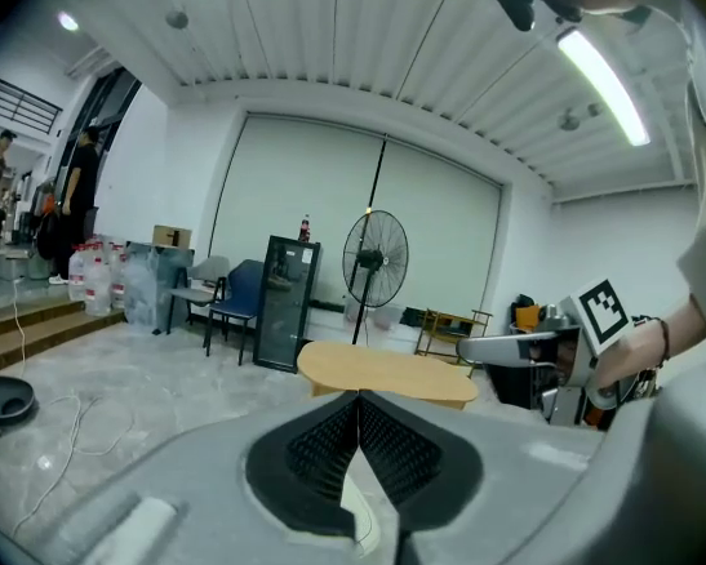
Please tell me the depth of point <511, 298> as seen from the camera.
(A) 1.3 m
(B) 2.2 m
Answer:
(B) 2.2 m
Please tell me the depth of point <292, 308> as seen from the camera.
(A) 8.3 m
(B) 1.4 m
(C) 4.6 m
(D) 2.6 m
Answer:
(B) 1.4 m
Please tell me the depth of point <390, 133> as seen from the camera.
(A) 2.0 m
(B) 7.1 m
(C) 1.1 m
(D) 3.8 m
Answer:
(A) 2.0 m
